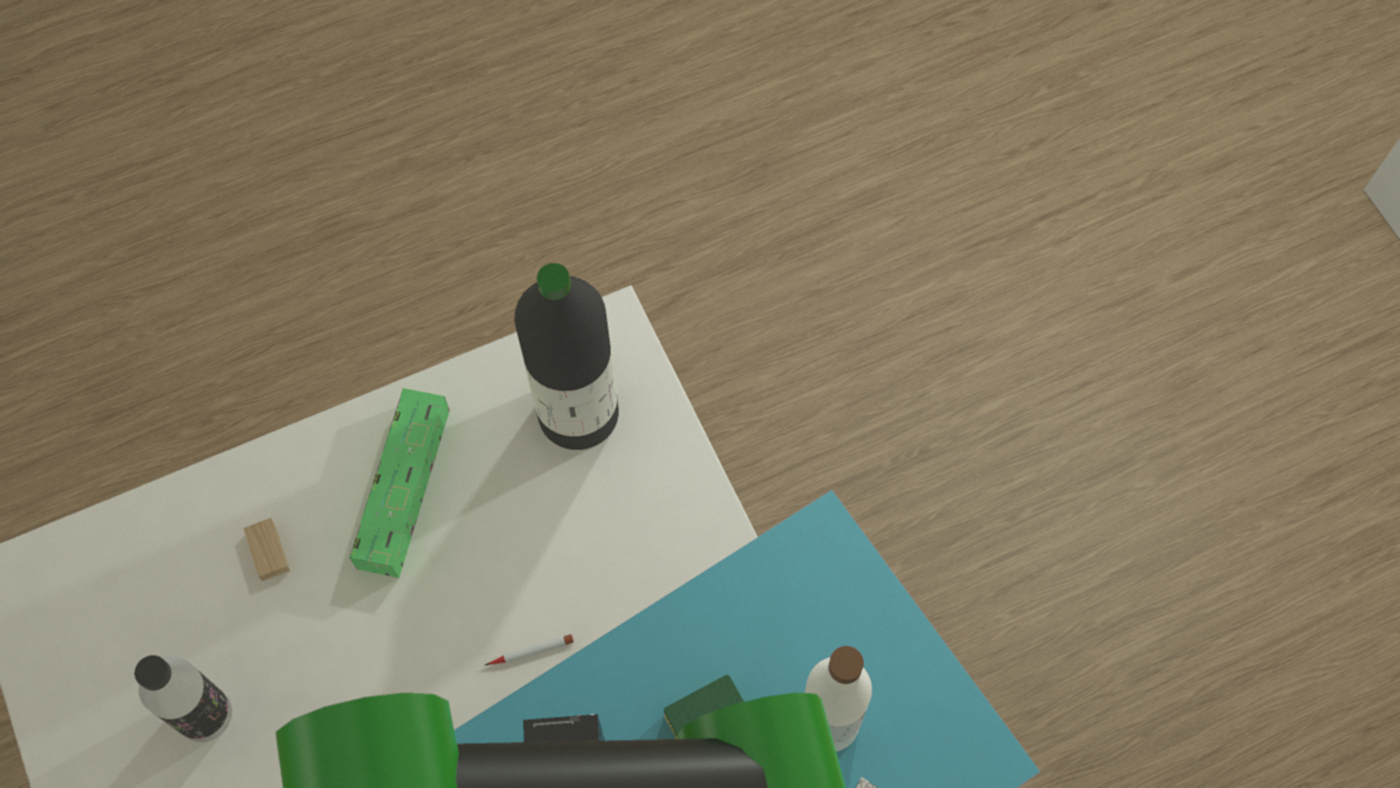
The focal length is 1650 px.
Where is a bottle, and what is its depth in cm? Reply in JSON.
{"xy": [568, 358], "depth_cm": 155.4}
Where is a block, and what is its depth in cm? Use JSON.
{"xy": [266, 549], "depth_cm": 170.3}
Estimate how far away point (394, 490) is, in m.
1.703
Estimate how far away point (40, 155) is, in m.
2.695
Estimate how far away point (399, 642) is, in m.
1.678
